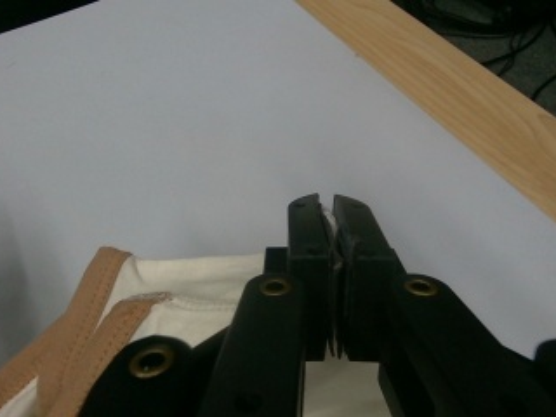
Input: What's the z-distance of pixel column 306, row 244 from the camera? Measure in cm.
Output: About 8.5 centimetres.
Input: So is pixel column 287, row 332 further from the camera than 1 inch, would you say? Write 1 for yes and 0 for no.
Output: 1
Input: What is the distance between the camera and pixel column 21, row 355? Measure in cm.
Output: 18.6 centimetres.
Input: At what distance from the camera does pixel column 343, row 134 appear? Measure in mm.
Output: That's 257 millimetres.
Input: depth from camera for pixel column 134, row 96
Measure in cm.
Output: It's 28.5 centimetres away.
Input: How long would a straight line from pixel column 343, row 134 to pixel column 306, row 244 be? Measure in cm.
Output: It comes to 18.6 centimetres.
